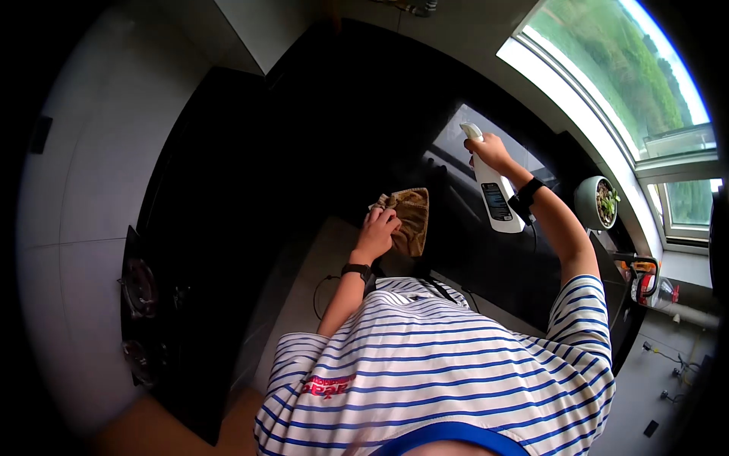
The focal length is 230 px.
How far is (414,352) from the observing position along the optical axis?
228 mm

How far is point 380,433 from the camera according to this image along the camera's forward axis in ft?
0.474

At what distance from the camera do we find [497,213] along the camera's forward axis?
18.89 inches

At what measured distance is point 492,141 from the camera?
38.6 centimetres

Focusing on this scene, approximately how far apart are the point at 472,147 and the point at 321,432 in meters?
0.509

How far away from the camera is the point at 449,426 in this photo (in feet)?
0.449

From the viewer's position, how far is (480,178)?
45.6cm

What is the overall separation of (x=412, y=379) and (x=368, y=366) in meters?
0.047

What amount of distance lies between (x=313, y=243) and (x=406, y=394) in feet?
3.644

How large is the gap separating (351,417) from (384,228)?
1.419ft

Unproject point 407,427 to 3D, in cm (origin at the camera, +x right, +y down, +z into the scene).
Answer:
(2.9, 14.8, 14.6)

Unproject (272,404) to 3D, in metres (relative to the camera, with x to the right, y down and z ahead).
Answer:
(-0.107, 0.172, 0.191)

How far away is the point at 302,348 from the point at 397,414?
7.09 inches

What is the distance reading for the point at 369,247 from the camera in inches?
21.00

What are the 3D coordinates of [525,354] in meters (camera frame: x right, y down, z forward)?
(0.171, 0.123, 0.198)

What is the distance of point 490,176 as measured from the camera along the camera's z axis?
0.431m

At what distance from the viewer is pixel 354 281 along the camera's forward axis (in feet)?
1.576

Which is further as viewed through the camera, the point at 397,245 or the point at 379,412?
the point at 397,245

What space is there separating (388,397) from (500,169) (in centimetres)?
43.3
